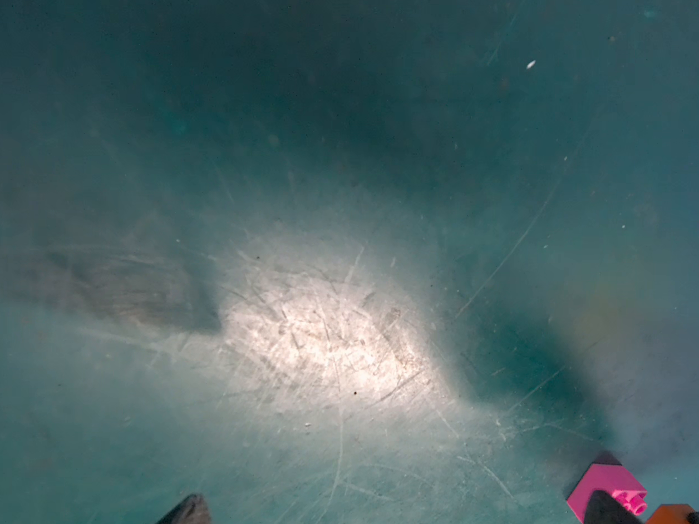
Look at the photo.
Question: Depth to the surface at (547,176), please.
Answer: 12.7 cm

Question: Give the depth of the surface at (630,298) relative to the camera.
Answer: 15.9 cm

Question: Camera-to-surface at (370,354) range?
Answer: 14.4 cm

Question: Which of the two, the surface at (76,166) or the surface at (59,406), is further from the camera?
Answer: the surface at (59,406)

